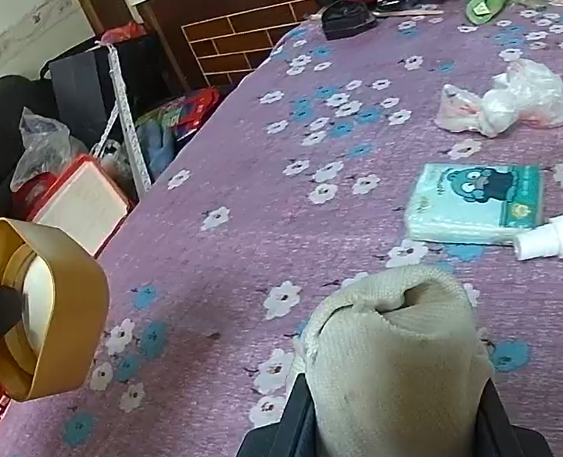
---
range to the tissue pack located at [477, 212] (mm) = 243
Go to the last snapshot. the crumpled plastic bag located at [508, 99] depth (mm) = 284
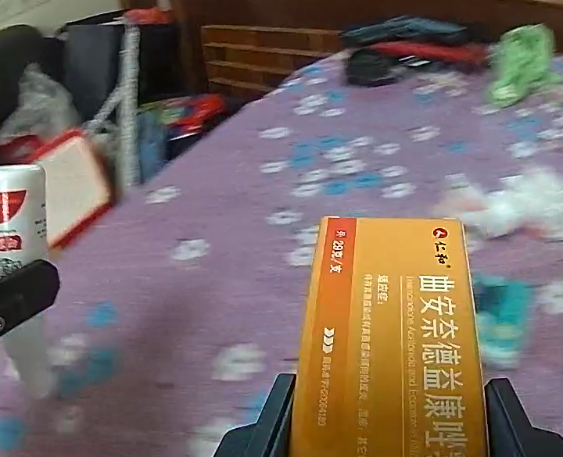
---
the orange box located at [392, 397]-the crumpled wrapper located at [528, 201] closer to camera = orange box
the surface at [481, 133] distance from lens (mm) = 436
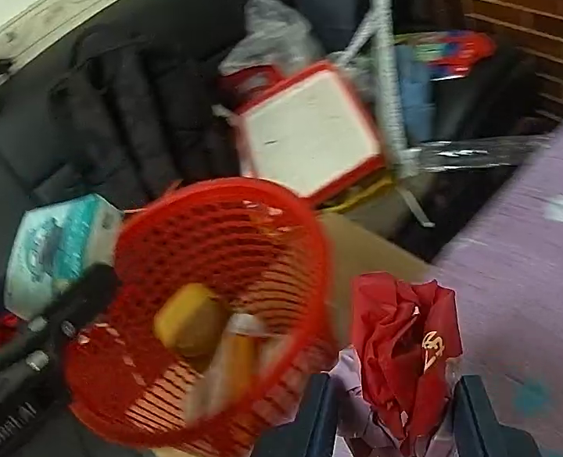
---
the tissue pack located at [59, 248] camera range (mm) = 199
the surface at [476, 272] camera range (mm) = 267
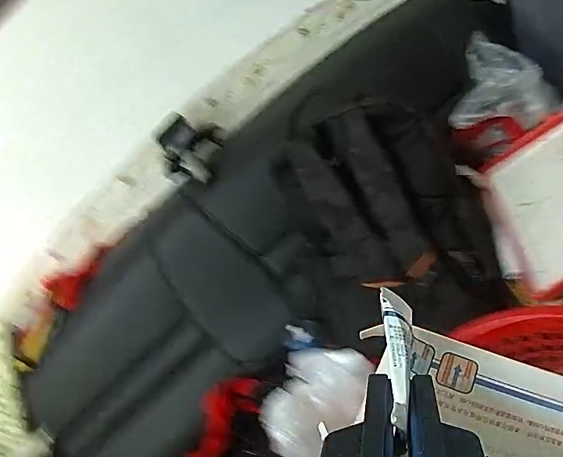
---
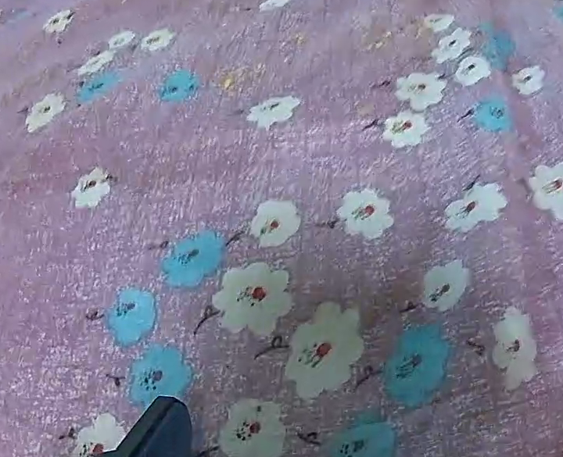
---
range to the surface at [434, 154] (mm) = 169
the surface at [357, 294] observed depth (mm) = 138
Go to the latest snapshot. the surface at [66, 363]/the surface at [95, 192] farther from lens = surface at [95, 192]
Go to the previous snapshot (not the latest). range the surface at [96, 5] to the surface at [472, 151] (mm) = 990
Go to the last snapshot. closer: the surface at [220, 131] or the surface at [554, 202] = surface at [554, 202]
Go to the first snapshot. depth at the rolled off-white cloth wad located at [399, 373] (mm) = 92
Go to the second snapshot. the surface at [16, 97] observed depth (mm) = 1112
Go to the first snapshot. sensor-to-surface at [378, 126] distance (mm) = 378
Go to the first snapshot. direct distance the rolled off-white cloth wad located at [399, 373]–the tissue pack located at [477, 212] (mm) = 176
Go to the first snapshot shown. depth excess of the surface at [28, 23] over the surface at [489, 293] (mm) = 1172
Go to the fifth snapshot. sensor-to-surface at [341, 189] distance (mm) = 165
